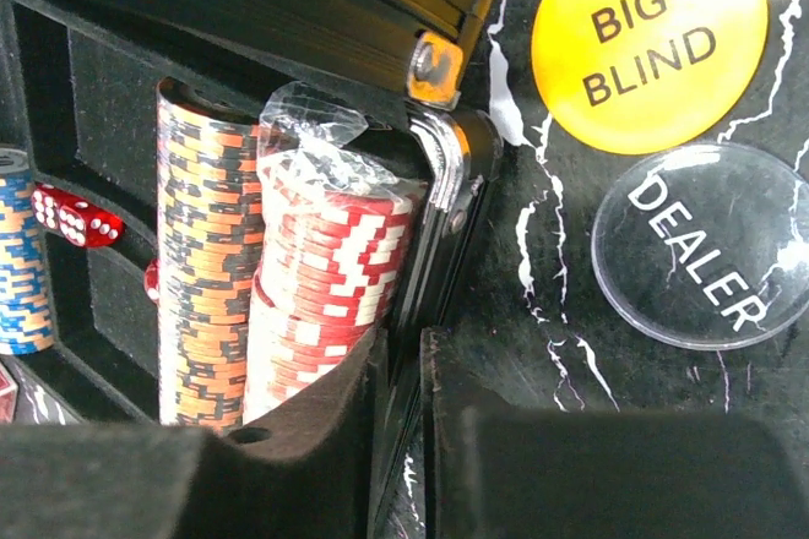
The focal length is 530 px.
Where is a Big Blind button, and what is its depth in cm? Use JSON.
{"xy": [647, 54], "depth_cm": 11.7}
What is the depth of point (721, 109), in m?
0.11
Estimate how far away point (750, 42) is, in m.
0.11
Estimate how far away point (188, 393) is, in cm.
18.5
